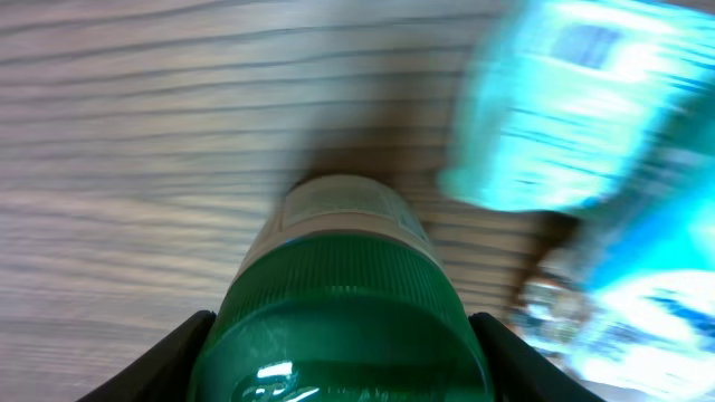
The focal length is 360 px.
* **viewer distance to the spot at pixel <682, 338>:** 4.9 inches
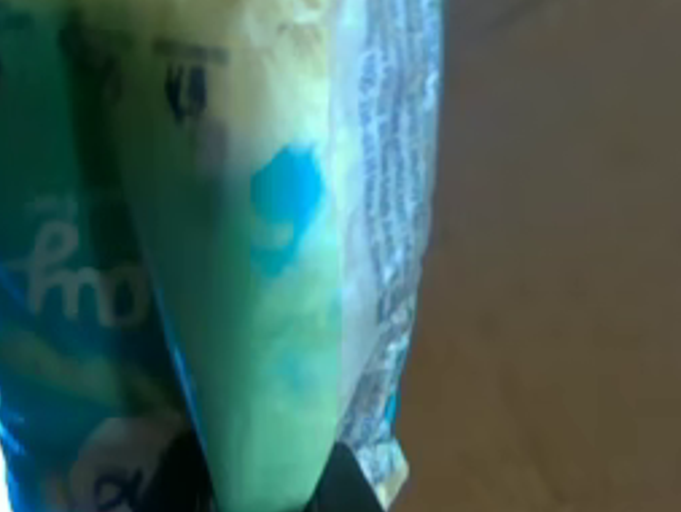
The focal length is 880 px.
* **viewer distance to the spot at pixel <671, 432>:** 10.1 inches
